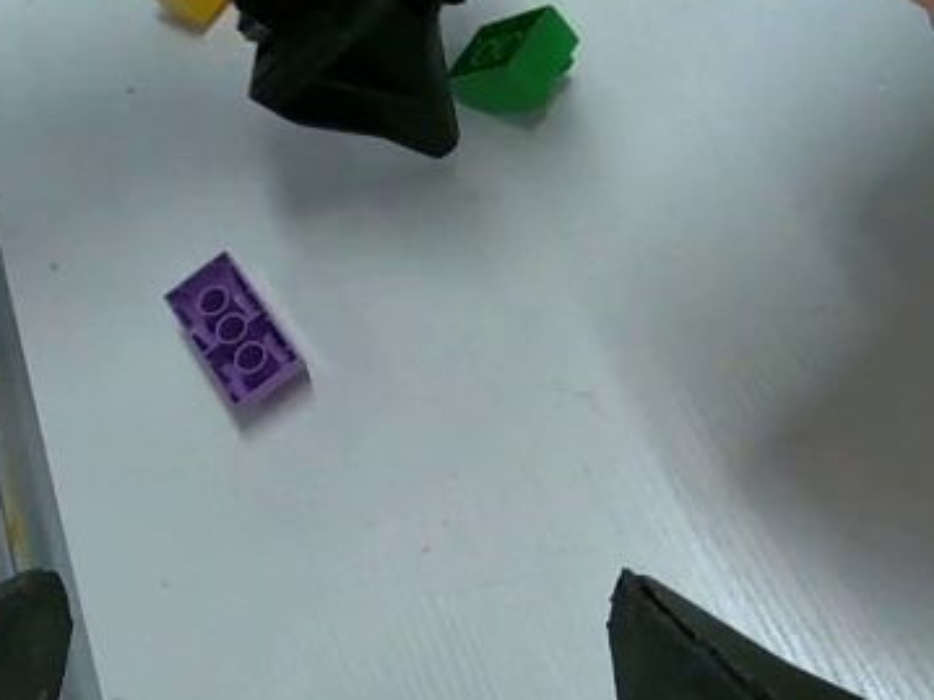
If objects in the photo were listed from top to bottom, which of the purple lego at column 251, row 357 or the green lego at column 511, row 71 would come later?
the purple lego

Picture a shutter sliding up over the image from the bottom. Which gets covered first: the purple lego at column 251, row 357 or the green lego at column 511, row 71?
the purple lego

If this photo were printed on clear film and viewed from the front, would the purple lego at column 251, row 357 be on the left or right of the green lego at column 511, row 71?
left

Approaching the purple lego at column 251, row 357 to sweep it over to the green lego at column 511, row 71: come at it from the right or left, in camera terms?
left

